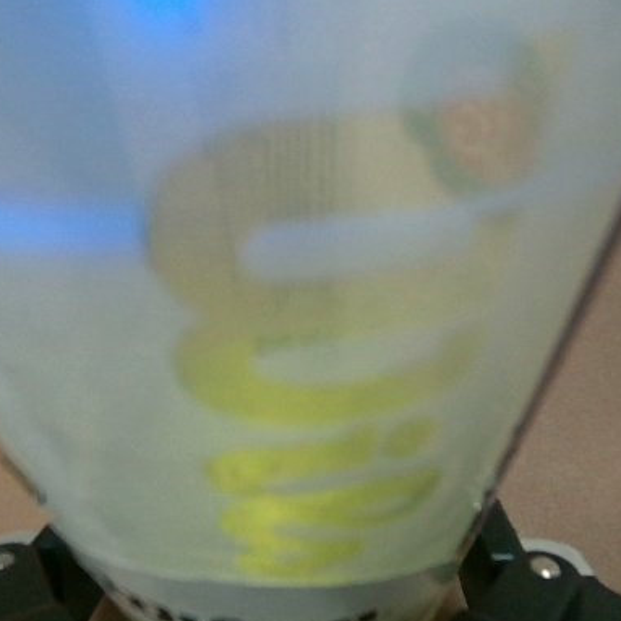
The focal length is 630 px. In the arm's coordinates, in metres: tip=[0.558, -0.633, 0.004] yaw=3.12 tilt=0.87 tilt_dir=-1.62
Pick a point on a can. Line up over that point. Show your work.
Can: pixel (342, 287)
Spot straight below the gripper: (291, 513)
Error right in the picture ~ 0.009 m
Error up in the picture ~ -0.019 m (measured in the arm's xy plane; from this camera angle, the point appears above the landing spot)
Picture right, in the arm's axes = (cos(yaw), sin(yaw)) = (cos(3.12), sin(3.12)) = (-1.000, 0.022)
Picture up, in the arm's axes = (-sin(yaw), cos(yaw)) = (-0.022, -1.000)
Move = error right * picture right + error up * picture up = 0.009 * (-1.000, 0.022) + (-0.019) * (-0.022, -1.000) = (-0.009, 0.019) m
Target = tip + move = (0.558, -0.633) + (-0.009, 0.019) = (0.549, -0.614) m
Length of the move = sqrt((-0.009)**2 + 0.019**2) = 0.021 m
Lined up before the move (within 0.02 m)? 0.021 >= 0.02, so no
